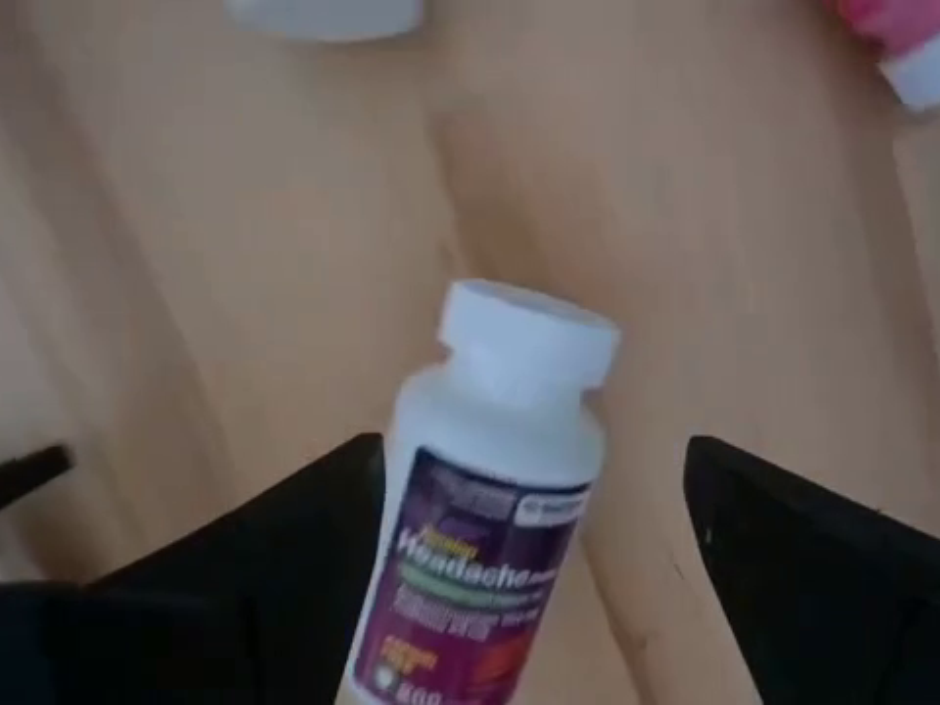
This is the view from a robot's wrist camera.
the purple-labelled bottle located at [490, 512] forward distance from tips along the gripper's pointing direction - 1.8 inches
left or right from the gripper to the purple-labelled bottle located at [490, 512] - Left
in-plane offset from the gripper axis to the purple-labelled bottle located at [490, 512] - Left by 0.4 inches and down by 1.5 inches
